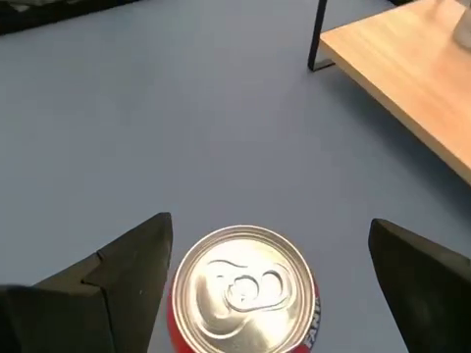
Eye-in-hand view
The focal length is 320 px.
the canned beverage near (244, 298) lateral position vs fingertips (inches; count right as positive) = -0.4
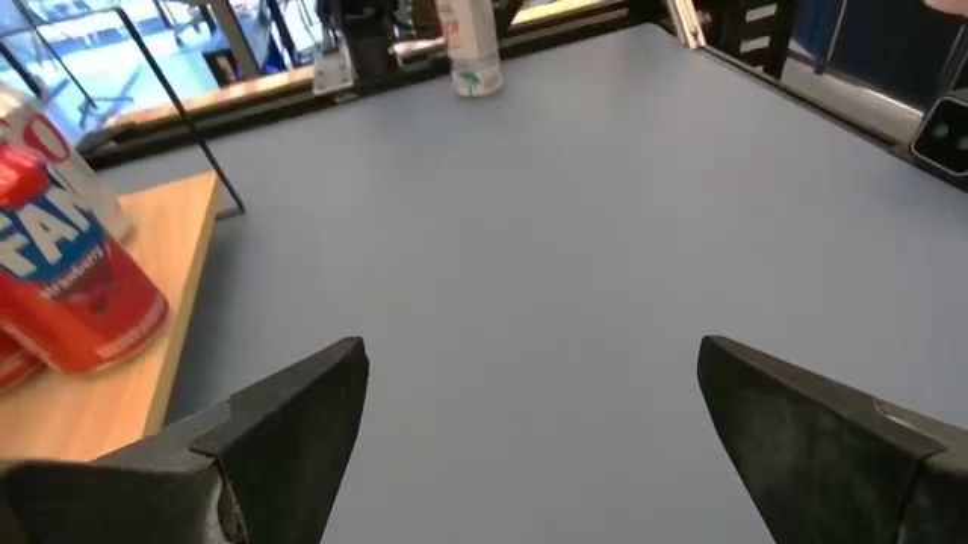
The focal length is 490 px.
the can near (27, 129) lateral position vs fingertips (inches; use signs: + is right) = -11.9
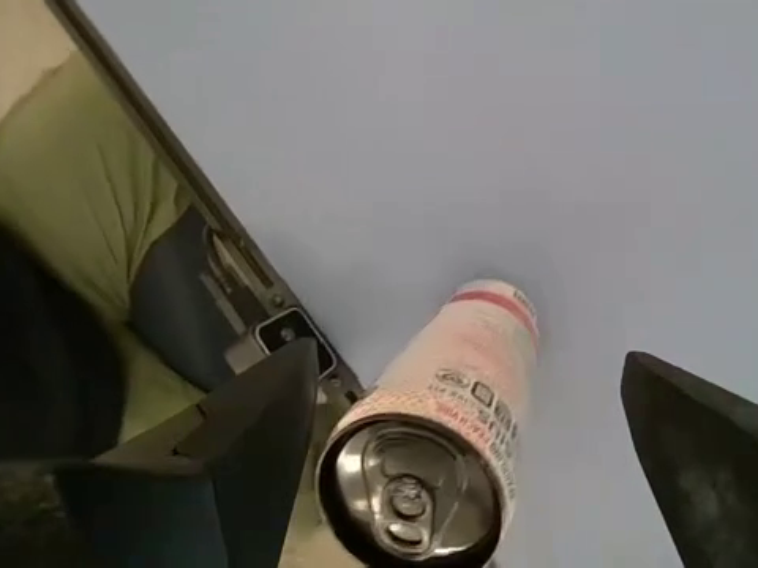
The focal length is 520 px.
the canned beverage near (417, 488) lateral position vs fingertips (inches; positive means right) = -0.5
